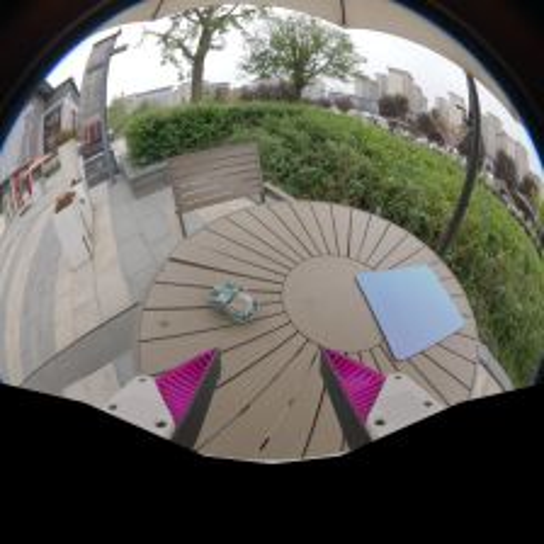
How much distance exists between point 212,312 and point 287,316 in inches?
5.30

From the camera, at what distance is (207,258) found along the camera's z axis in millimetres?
468

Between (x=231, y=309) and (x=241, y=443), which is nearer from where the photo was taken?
(x=241, y=443)

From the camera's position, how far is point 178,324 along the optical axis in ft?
1.12

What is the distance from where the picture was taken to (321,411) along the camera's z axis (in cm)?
24.8

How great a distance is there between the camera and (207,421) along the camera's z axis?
0.749 ft

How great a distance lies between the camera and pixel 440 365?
28.0 cm

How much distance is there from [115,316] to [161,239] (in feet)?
2.85

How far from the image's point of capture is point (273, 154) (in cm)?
218.7

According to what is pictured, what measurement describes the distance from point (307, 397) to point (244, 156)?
107.8 centimetres

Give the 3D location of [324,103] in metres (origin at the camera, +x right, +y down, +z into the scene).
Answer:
(1.436, -4.655, 4.346)

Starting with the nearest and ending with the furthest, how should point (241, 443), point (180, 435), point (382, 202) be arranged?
point (180, 435)
point (241, 443)
point (382, 202)

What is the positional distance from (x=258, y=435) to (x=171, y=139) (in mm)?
3420

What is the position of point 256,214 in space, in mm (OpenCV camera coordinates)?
(-48, -166, 612)

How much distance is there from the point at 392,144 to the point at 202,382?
3120mm

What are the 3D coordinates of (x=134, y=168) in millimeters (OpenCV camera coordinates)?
(-2155, -1604, 2503)

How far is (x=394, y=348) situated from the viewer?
0.32 meters

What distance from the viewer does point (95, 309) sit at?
1162 mm

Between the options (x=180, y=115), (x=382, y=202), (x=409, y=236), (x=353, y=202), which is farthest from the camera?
(x=180, y=115)

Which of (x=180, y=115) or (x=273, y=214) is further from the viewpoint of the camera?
(x=180, y=115)

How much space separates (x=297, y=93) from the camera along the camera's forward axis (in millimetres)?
4234

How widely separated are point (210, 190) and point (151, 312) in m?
0.79
